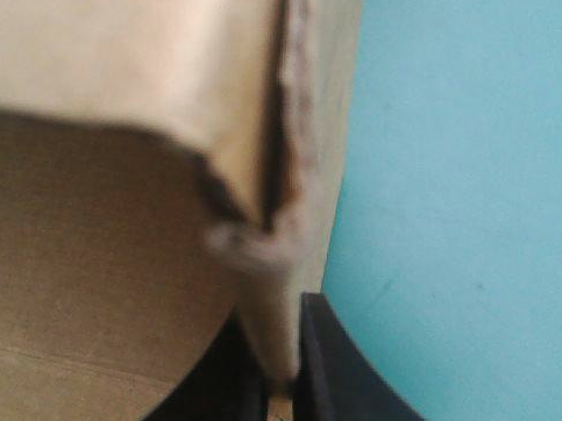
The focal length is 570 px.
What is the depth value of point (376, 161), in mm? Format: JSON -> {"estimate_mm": 253}
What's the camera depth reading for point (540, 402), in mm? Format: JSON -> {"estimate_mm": 232}
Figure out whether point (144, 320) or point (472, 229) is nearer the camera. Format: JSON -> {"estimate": "point (144, 320)"}
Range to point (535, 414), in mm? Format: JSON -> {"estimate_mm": 231}
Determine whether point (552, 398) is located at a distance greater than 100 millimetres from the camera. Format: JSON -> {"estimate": true}
